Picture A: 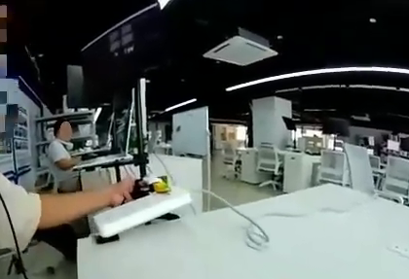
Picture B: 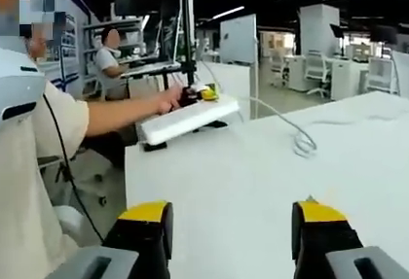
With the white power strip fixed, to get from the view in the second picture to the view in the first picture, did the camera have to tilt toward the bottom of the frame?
No.
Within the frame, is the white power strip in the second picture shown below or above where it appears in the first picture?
Above.
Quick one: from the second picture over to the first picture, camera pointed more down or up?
Up.
